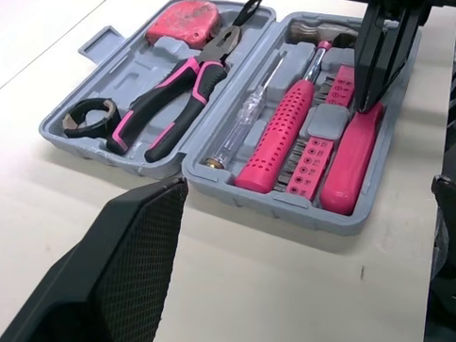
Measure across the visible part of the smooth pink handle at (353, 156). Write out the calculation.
Physical size ~ 2.0 cm
Edge pixels: (337, 150), (368, 162)
Apparent size = sqrt((368 - 337)**2 + (162 - 150)**2) = 33 px
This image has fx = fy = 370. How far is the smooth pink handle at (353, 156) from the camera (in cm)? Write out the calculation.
Depth = focal length * physical size / apparent size = 370 * 2.0 / 33 = 22.4 cm
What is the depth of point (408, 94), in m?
0.28
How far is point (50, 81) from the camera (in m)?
0.35
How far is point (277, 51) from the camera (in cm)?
31.4
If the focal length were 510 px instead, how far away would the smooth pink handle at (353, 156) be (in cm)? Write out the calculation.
Depth = focal length * physical size / apparent size = 510 * 2.0 / 33 = 30.9 cm
